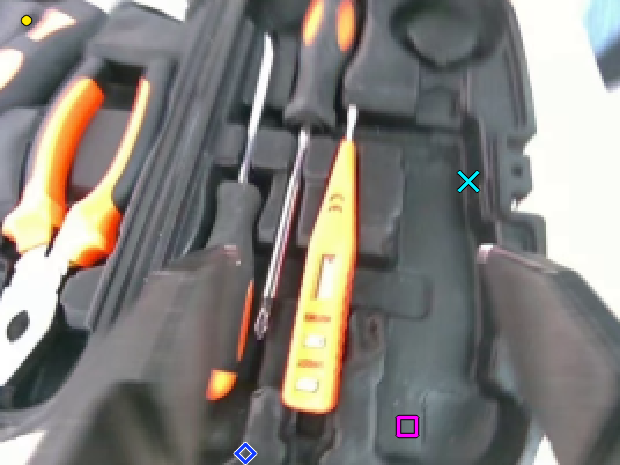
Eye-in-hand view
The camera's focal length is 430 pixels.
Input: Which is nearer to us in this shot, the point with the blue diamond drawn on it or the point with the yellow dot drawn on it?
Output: the point with the blue diamond drawn on it
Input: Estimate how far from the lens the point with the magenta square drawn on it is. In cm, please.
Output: approx. 15 centimeters
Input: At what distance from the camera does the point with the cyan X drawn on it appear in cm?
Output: approx. 19 centimeters
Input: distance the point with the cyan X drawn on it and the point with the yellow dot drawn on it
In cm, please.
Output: approx. 23 centimeters
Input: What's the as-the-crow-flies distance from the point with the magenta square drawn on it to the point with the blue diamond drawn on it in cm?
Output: approx. 6 centimeters
